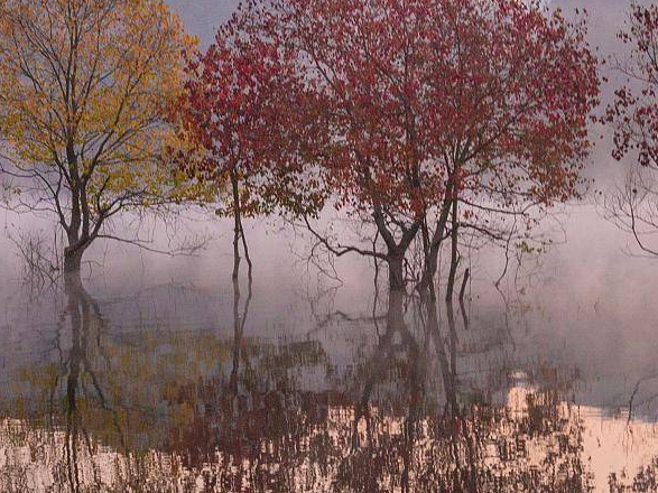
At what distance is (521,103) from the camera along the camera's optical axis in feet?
122

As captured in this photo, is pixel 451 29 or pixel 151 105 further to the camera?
pixel 151 105

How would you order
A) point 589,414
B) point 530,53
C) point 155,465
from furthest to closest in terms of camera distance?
1. point 530,53
2. point 589,414
3. point 155,465

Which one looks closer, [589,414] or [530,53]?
[589,414]

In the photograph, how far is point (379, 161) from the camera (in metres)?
37.1

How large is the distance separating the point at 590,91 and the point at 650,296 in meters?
8.28

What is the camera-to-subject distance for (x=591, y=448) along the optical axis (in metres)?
17.3

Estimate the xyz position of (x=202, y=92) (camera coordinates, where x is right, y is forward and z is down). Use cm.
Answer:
(-394, 4138, -478)

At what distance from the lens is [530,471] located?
15.8 m

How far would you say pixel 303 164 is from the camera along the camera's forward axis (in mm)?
39537

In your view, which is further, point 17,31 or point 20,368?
point 17,31

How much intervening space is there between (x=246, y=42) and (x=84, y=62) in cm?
854

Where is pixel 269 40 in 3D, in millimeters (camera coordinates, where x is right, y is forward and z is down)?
(-2088, 46643, -7160)

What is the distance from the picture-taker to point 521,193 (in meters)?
39.1

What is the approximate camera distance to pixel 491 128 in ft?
122

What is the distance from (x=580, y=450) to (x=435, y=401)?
13.2ft

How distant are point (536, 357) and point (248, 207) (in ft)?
64.3

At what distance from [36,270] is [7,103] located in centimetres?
784

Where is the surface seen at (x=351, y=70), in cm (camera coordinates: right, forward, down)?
(60, 3771, -495)

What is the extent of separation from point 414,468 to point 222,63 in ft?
87.9

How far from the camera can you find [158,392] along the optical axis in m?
21.9

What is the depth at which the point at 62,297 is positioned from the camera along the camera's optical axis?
138 ft

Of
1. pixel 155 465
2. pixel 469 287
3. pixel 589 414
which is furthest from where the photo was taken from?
pixel 469 287
